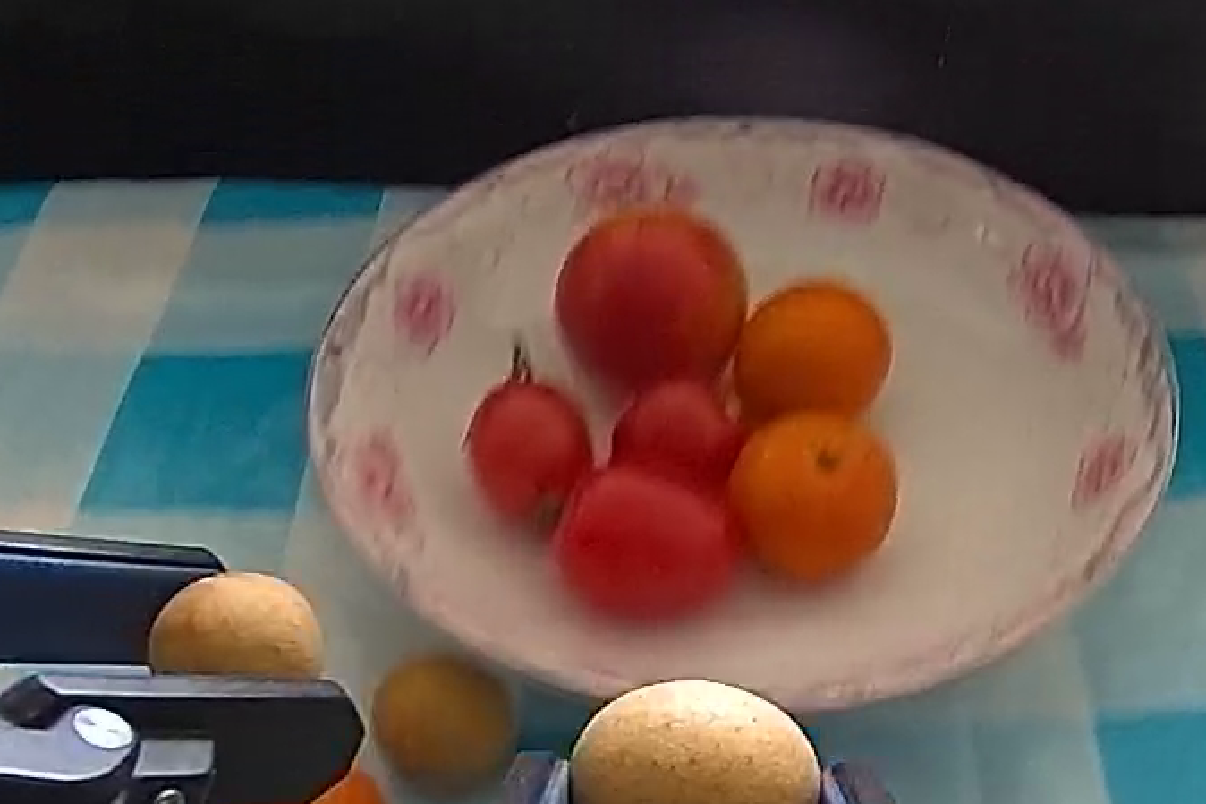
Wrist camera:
Is the flowered white plate at (1027, 412) to the left or right of the small orange at (809, 486) in the image?
(A) left (B) right
(B)
Is the width of the cherry tomato at (639, 541) small enough for fingers that open to 2 cm?
(A) No (B) Yes
(A)
To head to the cherry tomato at (639, 541), should the flowered white plate at (1027, 412) move down or up in the image?
(A) down (B) up
(A)
Looking at this image, is the flowered white plate at (1027, 412) placed to the right or the left of the cherry tomato at (639, 541)?
(A) left (B) right
(B)
I'm curious, is the small orange at (809, 486) wider than 4.4 cm?
(A) No (B) Yes
(A)
